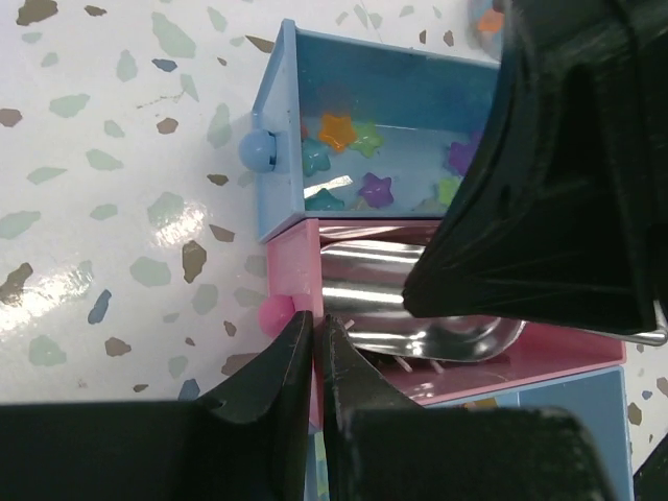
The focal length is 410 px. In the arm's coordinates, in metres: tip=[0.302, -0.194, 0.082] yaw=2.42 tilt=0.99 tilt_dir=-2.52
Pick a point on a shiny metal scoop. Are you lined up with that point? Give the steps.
Shiny metal scoop: at (365, 271)
Where the gripper would land if it went straight down: (279, 313)
Error right in the picture ≈ 0.036 m
Error up in the picture ≈ 0.021 m
Picture right, in the arm's axes = (cos(yaw), sin(yaw)) = (cos(2.42), sin(2.42)) = (-0.751, 0.661)
Picture up, in the arm's axes = (-sin(yaw), cos(yaw)) = (-0.661, -0.751)
Move = error right · picture right + error up · picture up = 0.036 · (-0.751, 0.661) + 0.021 · (-0.661, -0.751) = (-0.041, 0.008) m
New position = tip + move = (0.302, -0.194) + (-0.041, 0.008) = (0.261, -0.186) m
Length of the move = √((-0.041)² + 0.008²) = 0.042 m
Lined up (within 0.02 m)? 0.042 ≥ 0.02, so no
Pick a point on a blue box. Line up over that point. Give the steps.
Blue box: at (365, 122)
Where the gripper would land if it went straight down: (279, 313)
Error right in the picture ≈ 0.048 m
Error up in the picture ≈ 0.110 m
Picture right, in the arm's axes = (cos(yaw), sin(yaw)) = (cos(2.42), sin(2.42)) = (-0.751, 0.661)
Picture up, in the arm's axes = (-sin(yaw), cos(yaw)) = (-0.661, -0.751)
Move = error right · picture right + error up · picture up = 0.048 · (-0.751, 0.661) + 0.110 · (-0.661, -0.751) = (-0.109, -0.051) m
New position = tip + move = (0.302, -0.194) + (-0.109, -0.051) = (0.193, -0.245) m
Length of the move = √((-0.109)² + (-0.051)²) = 0.120 m
Already lined up (within 0.02 m)? 0.120 ≥ 0.02, so no
